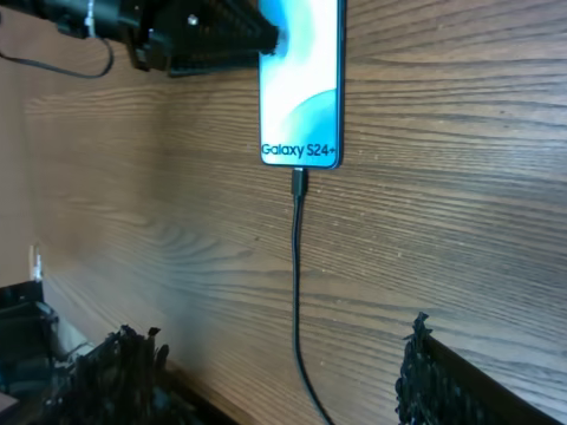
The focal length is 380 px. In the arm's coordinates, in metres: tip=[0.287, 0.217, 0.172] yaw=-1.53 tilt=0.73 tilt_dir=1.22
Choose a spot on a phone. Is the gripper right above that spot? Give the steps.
Phone: at (301, 72)
Spot straight below the gripper: (474, 229)
Gap right in the image: about -0.129 m
Gap up in the image: about 0.104 m
Image right, in the arm's axes = (cos(yaw), sin(yaw)) = (cos(-1.53), sin(-1.53)) = (0.041, -0.999)
Image up, in the arm's axes = (-sin(yaw), cos(yaw)) = (0.999, 0.041)
Move = gap right * image right + gap up * image up = -0.129 * (0.041, -0.999) + 0.104 * (0.999, 0.041) = (0.099, 0.133) m
Goal = tip + move = (0.287, 0.217) + (0.099, 0.133) = (0.386, 0.350) m
Distance to move = sqrt(0.099^2 + 0.133^2) = 0.166 m
Lined up (within 0.02 m)? 0.166 >= 0.02, so no
